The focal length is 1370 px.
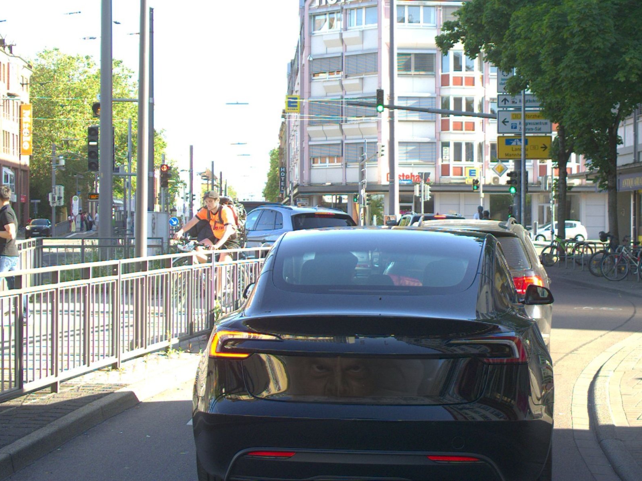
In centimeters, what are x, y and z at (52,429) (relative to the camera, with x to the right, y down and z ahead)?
(-174, 122, 895)

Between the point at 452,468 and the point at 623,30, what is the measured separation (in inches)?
1115

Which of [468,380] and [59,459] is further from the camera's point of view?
[59,459]

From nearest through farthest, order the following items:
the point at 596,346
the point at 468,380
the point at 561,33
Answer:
the point at 468,380
the point at 596,346
the point at 561,33

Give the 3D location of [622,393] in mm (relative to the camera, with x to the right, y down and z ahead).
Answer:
(2582, 1300, 11759)

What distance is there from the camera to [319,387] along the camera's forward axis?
6.41 m

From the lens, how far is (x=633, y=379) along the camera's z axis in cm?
1281

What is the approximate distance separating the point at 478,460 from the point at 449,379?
0.39 meters

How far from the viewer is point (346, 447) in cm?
634

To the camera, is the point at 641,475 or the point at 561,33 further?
the point at 561,33

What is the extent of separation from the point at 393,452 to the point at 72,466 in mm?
2633

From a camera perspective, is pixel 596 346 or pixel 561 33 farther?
pixel 561 33

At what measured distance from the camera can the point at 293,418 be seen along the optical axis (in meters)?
6.39

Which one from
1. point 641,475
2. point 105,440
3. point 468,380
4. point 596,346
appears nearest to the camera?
point 468,380

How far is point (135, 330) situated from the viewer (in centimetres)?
1201

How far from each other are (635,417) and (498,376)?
14.4 ft

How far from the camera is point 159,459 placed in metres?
8.57

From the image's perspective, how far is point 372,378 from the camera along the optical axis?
21.0ft

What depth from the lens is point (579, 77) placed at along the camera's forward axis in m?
29.3

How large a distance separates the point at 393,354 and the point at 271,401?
24.1 inches

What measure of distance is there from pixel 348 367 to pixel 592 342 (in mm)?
10396

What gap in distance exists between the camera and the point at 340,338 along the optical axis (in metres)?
6.36

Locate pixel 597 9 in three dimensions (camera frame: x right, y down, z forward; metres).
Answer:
(5.42, -4.51, 26.96)
